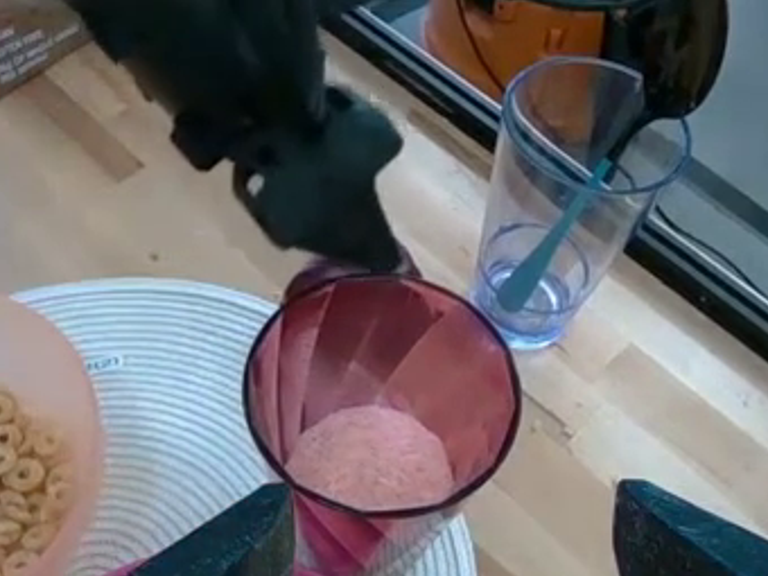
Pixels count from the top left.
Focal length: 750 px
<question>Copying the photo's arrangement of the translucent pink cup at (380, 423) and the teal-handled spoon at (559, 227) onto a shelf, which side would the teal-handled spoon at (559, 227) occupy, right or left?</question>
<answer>right</answer>
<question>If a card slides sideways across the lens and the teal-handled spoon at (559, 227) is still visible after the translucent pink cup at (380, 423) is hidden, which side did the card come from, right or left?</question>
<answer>left</answer>
